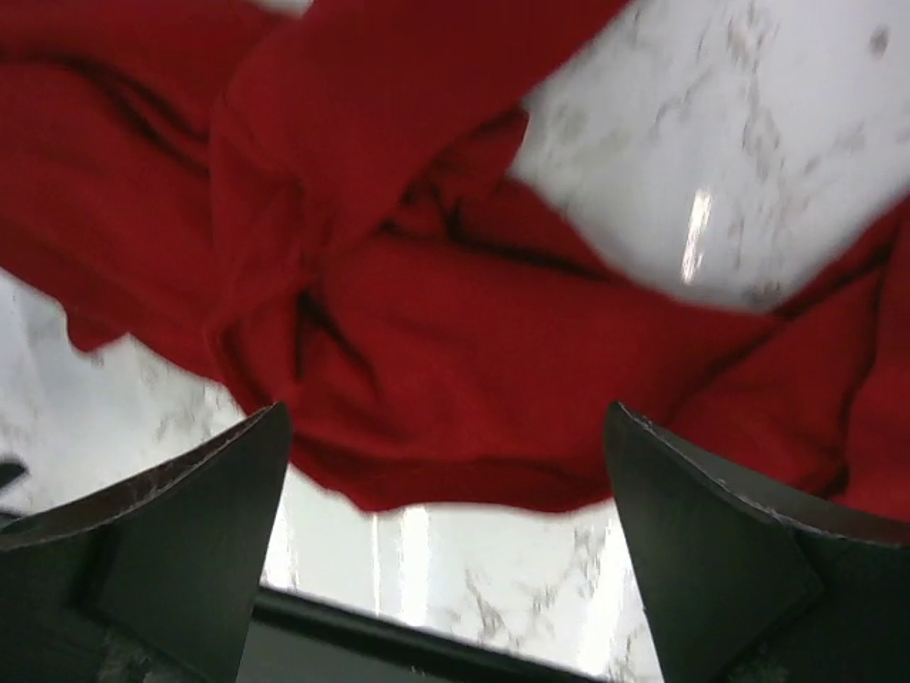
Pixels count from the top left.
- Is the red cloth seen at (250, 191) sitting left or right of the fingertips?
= left
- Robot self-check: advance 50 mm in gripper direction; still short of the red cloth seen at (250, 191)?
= Yes
